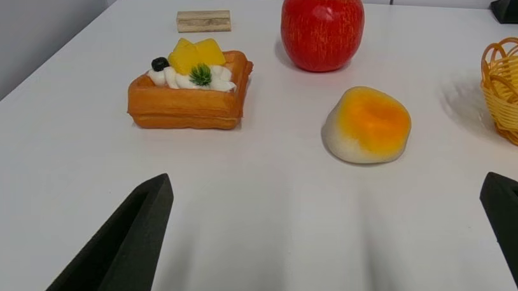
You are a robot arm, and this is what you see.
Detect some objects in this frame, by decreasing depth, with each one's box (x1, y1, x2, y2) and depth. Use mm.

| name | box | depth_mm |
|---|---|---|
| small wooden block | [176, 10, 231, 32] | 467 |
| orange and white bun | [321, 86, 411, 164] | 273 |

